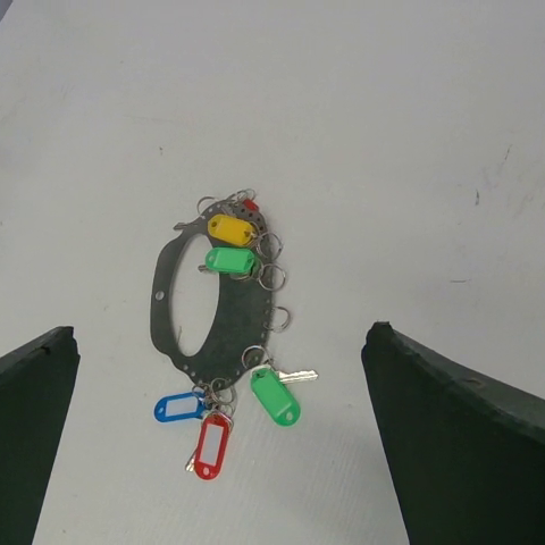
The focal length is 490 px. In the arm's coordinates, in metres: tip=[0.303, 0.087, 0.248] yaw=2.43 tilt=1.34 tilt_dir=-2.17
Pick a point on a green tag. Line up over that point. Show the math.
Green tag: pixel (228, 260)
Where the gripper would land: (370, 429)
Gap right in the image ≈ -0.100 m
Gap up in the image ≈ 0.147 m
Image right, in the arm's axes = (cos(yaw), sin(yaw)) = (cos(2.43), sin(2.43)) = (-0.757, 0.653)
Image up, in the arm's axes = (-sin(yaw), cos(yaw)) = (-0.653, -0.757)
Move = gap right * image right + gap up * image up = -0.100 * (-0.757, 0.653) + 0.147 * (-0.653, -0.757) = (-0.020, -0.177) m
Goal = tip + move = (0.303, 0.087) + (-0.020, -0.177) = (0.283, -0.090) m
Length of the move = sqrt((-0.020)^2 + (-0.177)^2) = 0.178 m
Lined up already (within 0.02 m)? 0.178 >= 0.02, so no
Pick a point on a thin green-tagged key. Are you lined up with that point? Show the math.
Thin green-tagged key: pixel (271, 392)
Where the gripper would land: (370, 429)
Gap right in the image ≈ -0.069 m
Gap up in the image ≈ 0.031 m
Image right, in the arm's axes = (cos(yaw), sin(yaw)) = (cos(2.43), sin(2.43)) = (-0.757, 0.653)
Image up, in the arm's axes = (-sin(yaw), cos(yaw)) = (-0.653, -0.757)
Move = gap right * image right + gap up * image up = -0.069 * (-0.757, 0.653) + 0.031 * (-0.653, -0.757) = (0.032, -0.069) m
Goal = tip + move = (0.303, 0.087) + (0.032, -0.069) = (0.335, 0.018) m
Length of the move = sqrt(0.032^2 + (-0.069)^2) = 0.076 m
Lined up (within 0.02 m)? 0.076 >= 0.02, so no
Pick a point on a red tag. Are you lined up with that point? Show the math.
Red tag: pixel (215, 428)
Where the gripper would land: (370, 429)
Gap right in the image ≈ -0.120 m
Gap up in the image ≈ 0.007 m
Image right, in the arm's axes = (cos(yaw), sin(yaw)) = (cos(2.43), sin(2.43)) = (-0.757, 0.653)
Image up, in the arm's axes = (-sin(yaw), cos(yaw)) = (-0.653, -0.757)
Move = gap right * image right + gap up * image up = -0.120 * (-0.757, 0.653) + 0.007 * (-0.653, -0.757) = (0.086, -0.084) m
Goal = tip + move = (0.303, 0.087) + (0.086, -0.084) = (0.389, 0.003) m
Length of the move = sqrt(0.086^2 + (-0.084)^2) = 0.120 m
Lined up (within 0.02 m)? 0.120 >= 0.02, so no
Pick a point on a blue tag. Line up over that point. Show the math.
Blue tag: pixel (178, 408)
Where the gripper would land: (370, 429)
Gap right in the image ≈ -0.154 m
Gap up in the image ≈ 0.027 m
Image right, in the arm's axes = (cos(yaw), sin(yaw)) = (cos(2.43), sin(2.43)) = (-0.757, 0.653)
Image up, in the arm's axes = (-sin(yaw), cos(yaw)) = (-0.653, -0.757)
Move = gap right * image right + gap up * image up = -0.154 * (-0.757, 0.653) + 0.027 * (-0.653, -0.757) = (0.099, -0.121) m
Goal = tip + move = (0.303, 0.087) + (0.099, -0.121) = (0.402, -0.034) m
Length of the move = sqrt(0.099^2 + (-0.121)^2) = 0.156 m
Lined up already (within 0.02 m)? 0.156 >= 0.02, so no
